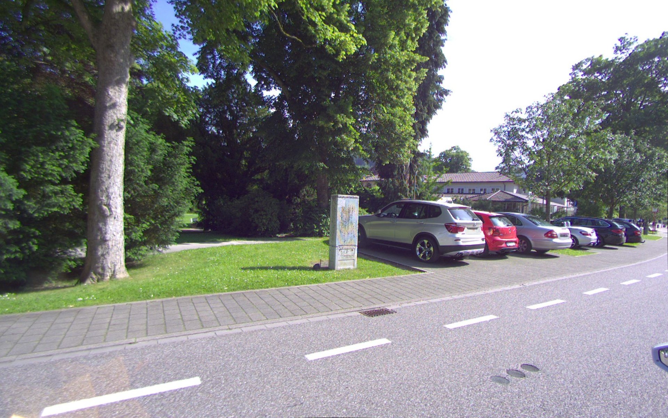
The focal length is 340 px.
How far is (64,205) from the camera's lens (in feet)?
20.4

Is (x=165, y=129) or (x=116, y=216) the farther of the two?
(x=165, y=129)

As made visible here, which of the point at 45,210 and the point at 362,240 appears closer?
the point at 45,210

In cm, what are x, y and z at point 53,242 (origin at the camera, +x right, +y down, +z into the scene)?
(-543, 58, 657)

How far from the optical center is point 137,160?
7.46 m

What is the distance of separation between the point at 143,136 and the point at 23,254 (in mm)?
3029

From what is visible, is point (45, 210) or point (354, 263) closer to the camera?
point (45, 210)

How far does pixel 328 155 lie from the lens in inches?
804

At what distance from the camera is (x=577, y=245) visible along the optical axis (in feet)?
52.9

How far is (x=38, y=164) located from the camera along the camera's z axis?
6.01m

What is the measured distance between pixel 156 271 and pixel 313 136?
11371 millimetres

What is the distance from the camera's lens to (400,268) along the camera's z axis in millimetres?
8137

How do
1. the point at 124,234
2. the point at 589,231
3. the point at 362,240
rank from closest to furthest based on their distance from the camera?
1. the point at 124,234
2. the point at 362,240
3. the point at 589,231

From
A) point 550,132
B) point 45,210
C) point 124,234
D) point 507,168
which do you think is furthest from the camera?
point 507,168

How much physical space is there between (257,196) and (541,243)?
44.8 feet

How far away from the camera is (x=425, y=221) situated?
9.44 meters

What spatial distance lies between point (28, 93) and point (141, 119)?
2.12 meters

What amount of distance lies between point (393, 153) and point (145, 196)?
12795mm

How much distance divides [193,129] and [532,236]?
21.6 m

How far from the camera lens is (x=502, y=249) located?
11.8 meters

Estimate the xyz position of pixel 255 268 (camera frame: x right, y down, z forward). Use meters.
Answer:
(-1.71, 1.16, 7.28)

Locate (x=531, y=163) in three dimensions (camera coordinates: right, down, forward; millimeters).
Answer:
(9284, -2177, 16299)

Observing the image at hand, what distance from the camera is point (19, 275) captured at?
6541 millimetres
